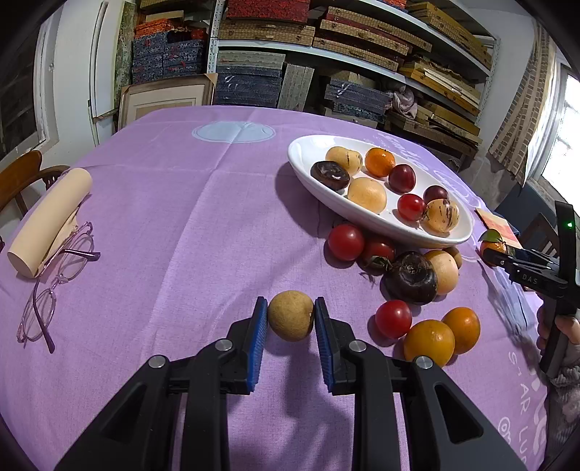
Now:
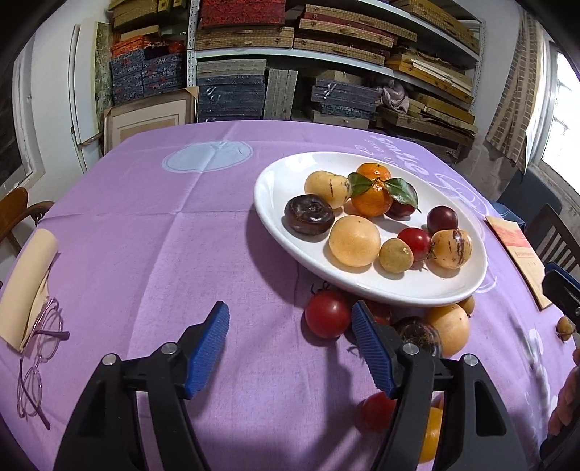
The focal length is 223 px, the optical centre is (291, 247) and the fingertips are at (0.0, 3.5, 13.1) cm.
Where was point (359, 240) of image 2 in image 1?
[371, 193]
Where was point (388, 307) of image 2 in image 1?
[393, 243]
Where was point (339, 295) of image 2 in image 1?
[356, 228]
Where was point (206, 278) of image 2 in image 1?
[243, 215]
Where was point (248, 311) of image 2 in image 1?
[281, 240]
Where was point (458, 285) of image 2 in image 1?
[448, 238]
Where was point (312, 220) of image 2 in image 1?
[333, 178]
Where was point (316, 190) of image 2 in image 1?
[336, 159]
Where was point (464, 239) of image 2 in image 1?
[452, 206]
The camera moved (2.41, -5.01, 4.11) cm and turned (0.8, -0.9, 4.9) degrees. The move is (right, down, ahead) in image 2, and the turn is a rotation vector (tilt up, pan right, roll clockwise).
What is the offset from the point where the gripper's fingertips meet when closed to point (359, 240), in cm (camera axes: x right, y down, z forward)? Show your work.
Same point in image 1: (371, 193)
Lens distortion: too large to triangulate
Depth by eye ~ 16.1 cm
Right of the camera ~ 5.1 cm
Down from the camera ~ -0.5 cm
Offset = (right, down, depth) - fingertips = (5.1, -0.5, 16.1) - (0.0, 3.5, 13.1) = (5.1, -4.0, 3.0) cm
Between the fingers? no
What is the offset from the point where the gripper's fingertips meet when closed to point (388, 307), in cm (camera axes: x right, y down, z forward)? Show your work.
Same point in image 1: (393, 243)
Lens distortion: too large to triangulate
Depth by eye ~ 13.8 cm
Right of the camera ~ 6.6 cm
Down from the camera ~ 4.1 cm
Offset = (right, down, depth) - fingertips = (6.6, 4.1, 13.8) - (0.0, 3.5, 13.1) = (6.6, 0.6, 0.7) cm
Between the fingers? no
